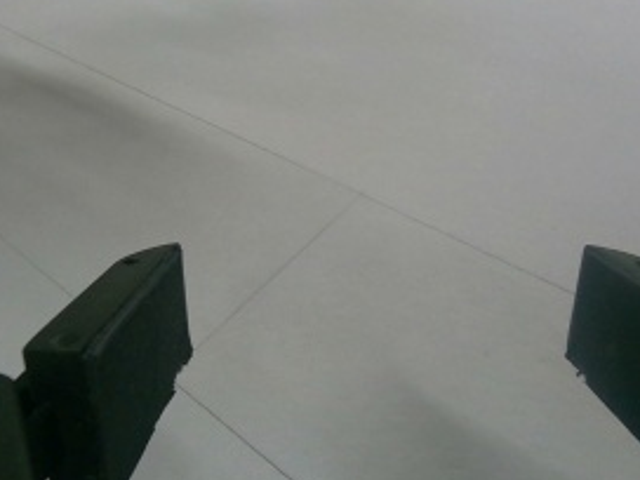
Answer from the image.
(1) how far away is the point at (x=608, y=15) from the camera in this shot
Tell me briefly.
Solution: Approximately 0.280 m.
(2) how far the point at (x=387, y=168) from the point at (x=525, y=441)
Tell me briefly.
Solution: Roughly 0.110 m in a straight line.
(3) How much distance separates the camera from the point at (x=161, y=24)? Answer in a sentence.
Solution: It's 0.299 m away.
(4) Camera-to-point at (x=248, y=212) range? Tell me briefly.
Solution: 0.186 m, roughly.
